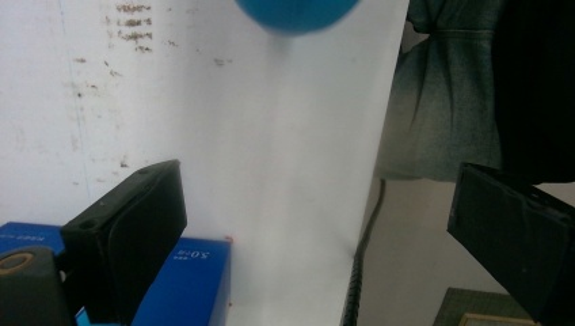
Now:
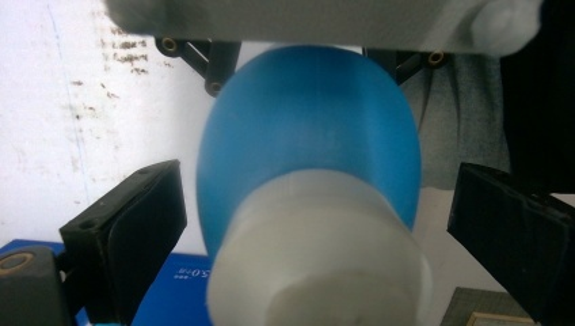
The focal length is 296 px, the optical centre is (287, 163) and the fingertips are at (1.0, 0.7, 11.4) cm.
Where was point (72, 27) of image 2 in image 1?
[77, 4]
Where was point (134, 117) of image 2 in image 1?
[137, 96]
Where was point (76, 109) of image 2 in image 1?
[78, 87]
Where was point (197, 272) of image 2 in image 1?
[196, 254]
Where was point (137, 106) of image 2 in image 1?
[140, 85]
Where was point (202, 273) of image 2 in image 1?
[201, 255]
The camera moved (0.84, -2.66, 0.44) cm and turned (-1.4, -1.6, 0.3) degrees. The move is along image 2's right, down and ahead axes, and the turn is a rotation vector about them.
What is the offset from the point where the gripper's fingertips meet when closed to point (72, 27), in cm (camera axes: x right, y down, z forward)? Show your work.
Match in image 1: (77, 4)
Lens distortion: small
With the camera's turn undone = (77, 4) rotated by (1.4, 1.6, -0.3) degrees = (86, -1)
Parallax in y = -1 - 27 = -28 px
Pixels from centre = -1 - 163 = -164 px
Depth = (focal length * move down - pixels from centre * move ahead) / parallax = (296 * (-2.66) - (-164) * 0.44) / (-28) = (-787.36 - (-72.16)) / (-28) = -715.2 / (-28) = 25.5 cm
Right of the camera ≈ -18.8 cm
Down from the camera ≈ -11.8 cm
Offset = (right, down, depth) - fingertips = (-18.8, -11.8, 25.5) - (1.0, 0.7, 11.4) = (-19.8, -12.5, 14.1) cm
Is that point where the fingertips would close? no
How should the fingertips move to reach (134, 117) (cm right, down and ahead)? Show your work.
Match in image 1: (137, 96)
Lens distortion: small
With the camera's turn undone = (137, 96) rotated by (1.4, 1.6, -0.3) degrees = (146, 90)
Parallax in y = 90 - 117 = -27 px
Pixels from centre = 90 - 163 = -73 px
Depth = (focal length * move down - pixels from centre * move ahead) / parallax = (296 * (-2.66) - (-73) * 0.44) / (-27) = (-787.36 - (-32.12)) / (-27) = -755.24 / (-27) = 28.0 cm
Right of the camera = (x - centre x) * depth / focal length = (134 - 287) * 28.0 / 296 = -14.5 cm
Down from the camera = (y - centre y) * depth / focal length = (117 - 163) * 28.0 / 296 = -4.4 cm
Offset = (right, down, depth) - fingertips = (-14.5, -4.4, 28.0) - (1.0, 0.7, 11.4) = (-15.5, -5.1, 16.6) cm
Is that point where the fingertips would close? no
